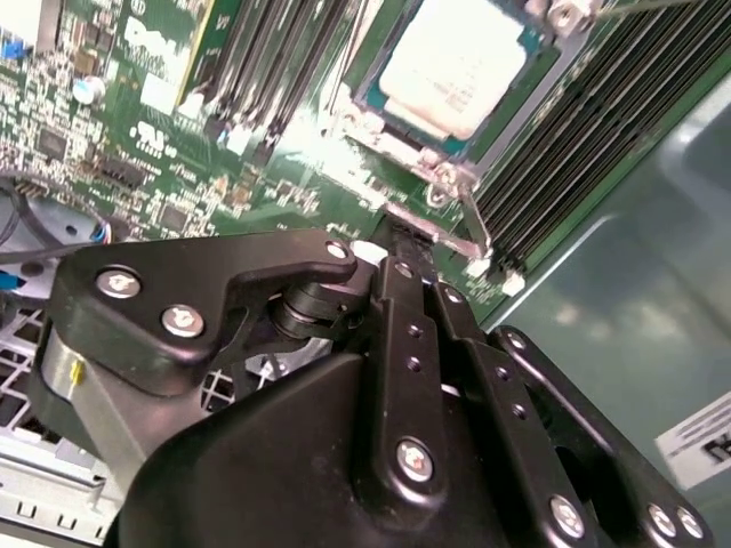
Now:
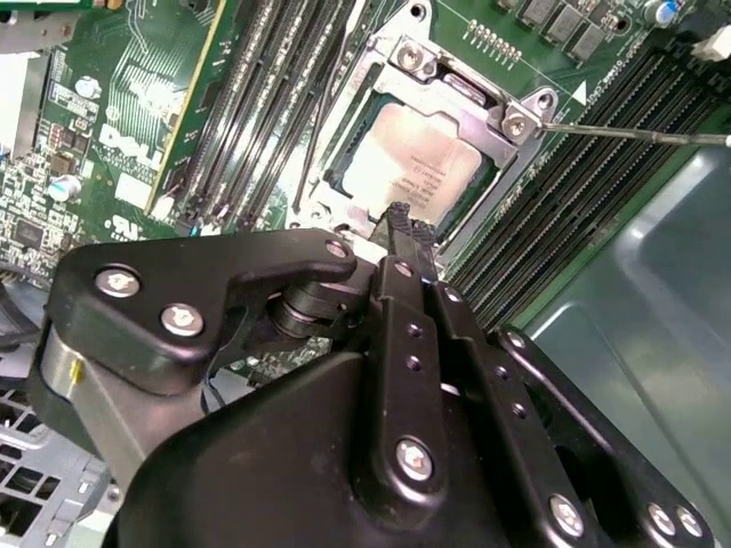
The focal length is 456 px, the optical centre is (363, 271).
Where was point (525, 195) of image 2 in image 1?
[567, 98]
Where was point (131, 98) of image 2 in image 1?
out of view
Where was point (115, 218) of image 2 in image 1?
[141, 125]
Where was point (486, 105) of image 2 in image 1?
out of view
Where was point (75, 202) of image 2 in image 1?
[100, 108]
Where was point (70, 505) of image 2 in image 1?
hidden
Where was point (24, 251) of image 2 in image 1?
[48, 163]
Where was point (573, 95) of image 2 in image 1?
out of view
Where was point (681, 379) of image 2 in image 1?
out of view
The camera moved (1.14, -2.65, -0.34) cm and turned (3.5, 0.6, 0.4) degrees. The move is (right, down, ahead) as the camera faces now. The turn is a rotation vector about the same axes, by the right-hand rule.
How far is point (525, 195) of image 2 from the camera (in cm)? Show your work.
In image 1: (567, 98)
Lens distortion: small
With the camera's turn undone = (567, 98) rotated by (-3.5, -0.6, -0.4) degrees = (556, 129)
Parallax in y = 129 - 195 = -66 px
Pixels from centre = 129 - 271 = -142 px
Depth = (focal length * move down - pixels from centre * move ahead) / parallax = (456 * (-2.65) - (-142) * (-0.34)) / (-66) = (-1208.4 - 48.28) / (-66) = -1256.68 / (-66) = 19.0 cm
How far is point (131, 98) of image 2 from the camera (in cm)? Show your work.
In image 1: out of view, so can't triangulate
Estimated depth ≈ 17.0 cm
